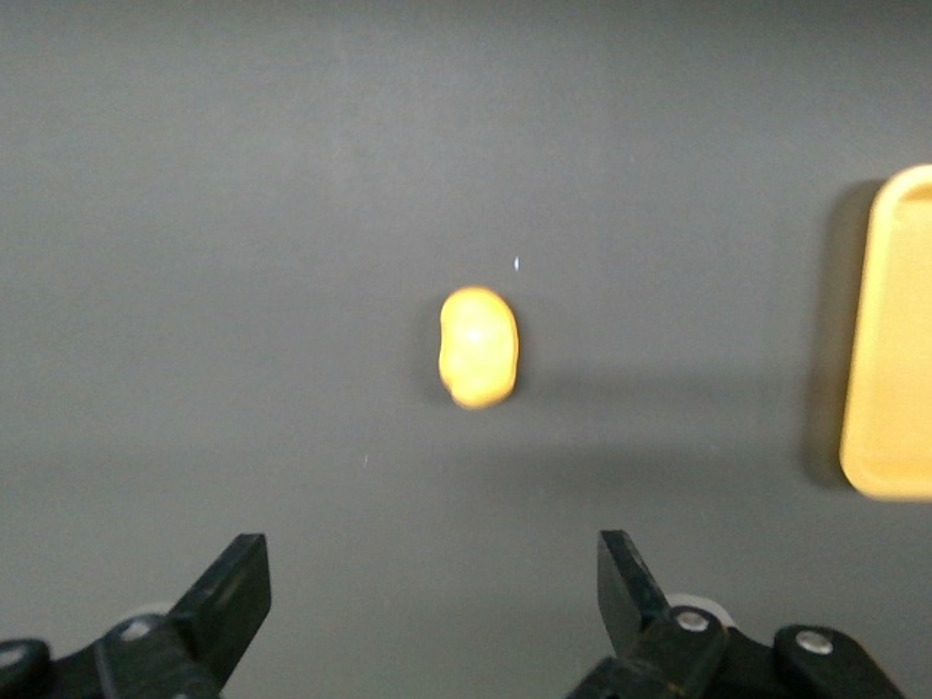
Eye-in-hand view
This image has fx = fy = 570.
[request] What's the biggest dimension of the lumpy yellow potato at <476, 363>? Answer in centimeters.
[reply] 9.7 centimeters
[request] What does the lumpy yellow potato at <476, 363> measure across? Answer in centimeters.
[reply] 6.1 centimeters
